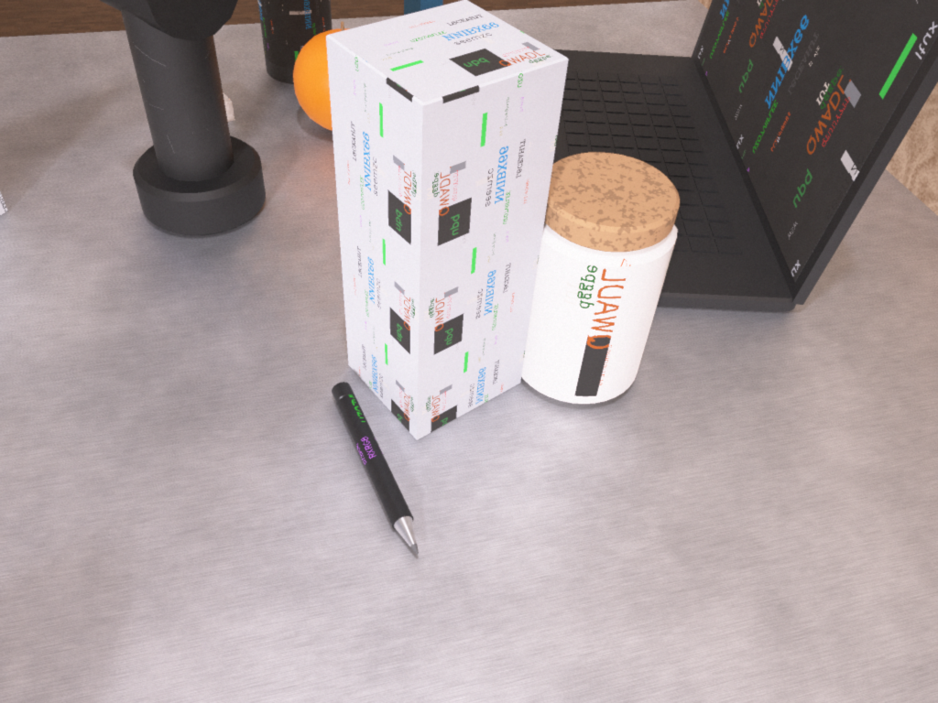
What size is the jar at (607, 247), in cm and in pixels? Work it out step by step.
True size ~ 13.8 cm
Opposite edges: (584, 403), (621, 155)
Size in the image = sqrt((621 - 584)**2 + (403 - 155)**2) = 251 px
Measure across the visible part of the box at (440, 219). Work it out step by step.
True size ~ 10.3 cm
Opposite edges: (339, 227), (545, 212)
Size in the image = sqrt((545 - 339)**2 + (227 - 212)**2) = 207 px
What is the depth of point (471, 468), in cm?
43.9
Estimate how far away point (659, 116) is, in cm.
69.8
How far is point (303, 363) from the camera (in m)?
0.487
